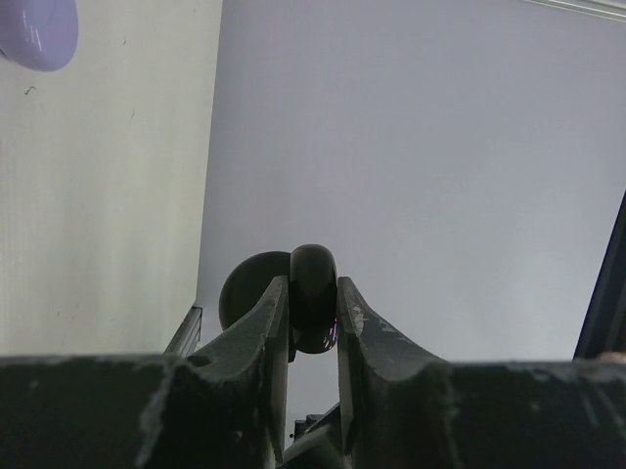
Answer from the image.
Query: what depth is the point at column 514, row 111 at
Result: 0.778 metres
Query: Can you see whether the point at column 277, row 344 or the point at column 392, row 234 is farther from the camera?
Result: The point at column 392, row 234
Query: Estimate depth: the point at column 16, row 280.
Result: 0.200 metres
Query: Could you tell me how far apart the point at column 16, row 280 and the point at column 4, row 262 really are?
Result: 0.015 metres
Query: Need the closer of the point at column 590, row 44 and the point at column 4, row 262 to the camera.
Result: The point at column 4, row 262
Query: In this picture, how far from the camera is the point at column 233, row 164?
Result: 0.754 metres
